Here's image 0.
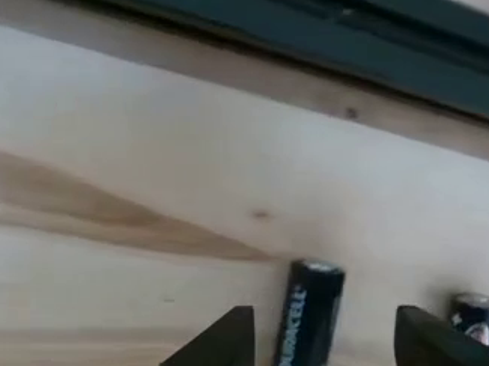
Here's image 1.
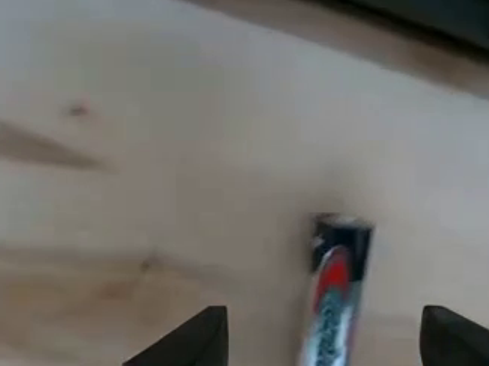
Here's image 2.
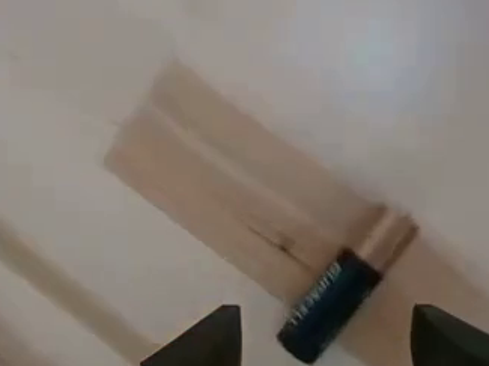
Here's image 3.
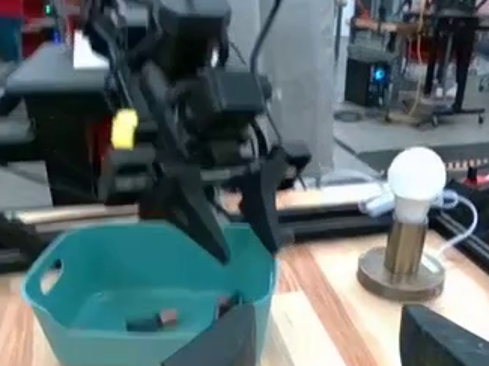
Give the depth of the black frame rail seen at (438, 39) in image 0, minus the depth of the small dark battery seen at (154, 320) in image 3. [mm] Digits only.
-369
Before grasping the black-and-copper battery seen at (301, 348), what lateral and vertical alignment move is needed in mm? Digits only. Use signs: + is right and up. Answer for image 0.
-5, -13
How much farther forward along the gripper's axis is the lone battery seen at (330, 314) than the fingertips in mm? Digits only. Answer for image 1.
11
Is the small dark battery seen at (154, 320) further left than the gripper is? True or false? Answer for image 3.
true
